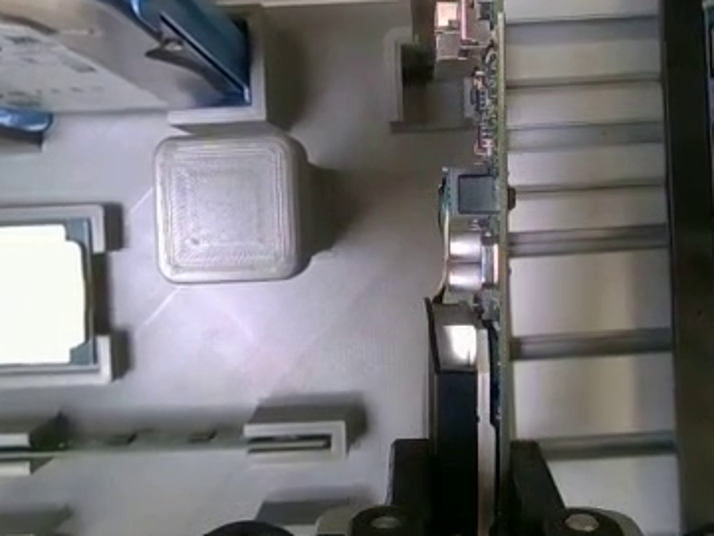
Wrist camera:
(1) Give me the range from the camera to the surface at x=486, y=304. Answer in cm.
Solution: I'd say 15.3 cm.
(2) Check if the gpu at x=471, y=247 is closer to camera than the processor at x=26, y=294. Yes or no?
Solution: yes
(3) I want to know how far the surface at x=572, y=157 is from the camera. Answer in cm.
Solution: It's roughly 28.9 cm from the lens.
